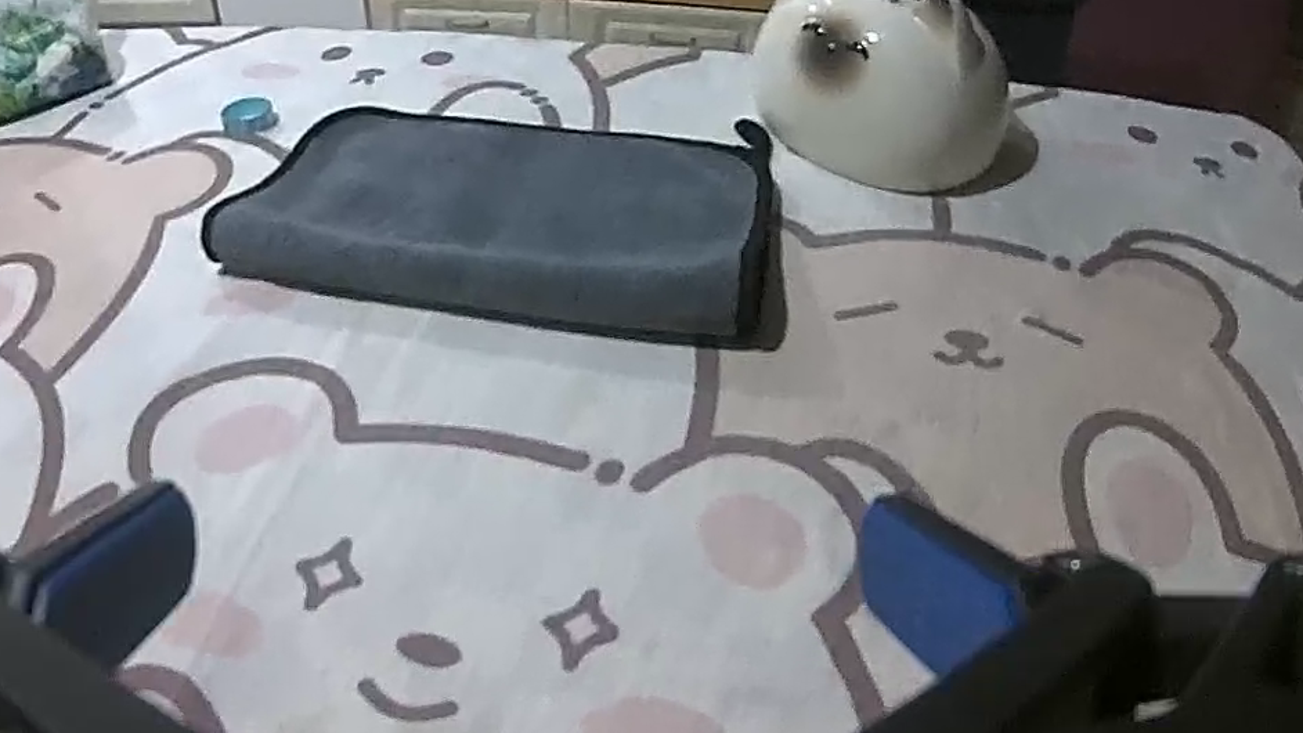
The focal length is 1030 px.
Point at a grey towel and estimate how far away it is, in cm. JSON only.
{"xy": [641, 237], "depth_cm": 55.3}
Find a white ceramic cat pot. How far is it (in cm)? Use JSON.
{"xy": [879, 80], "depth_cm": 57.2}
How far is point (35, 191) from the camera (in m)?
0.65
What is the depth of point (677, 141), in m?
0.64
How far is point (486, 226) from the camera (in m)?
0.57
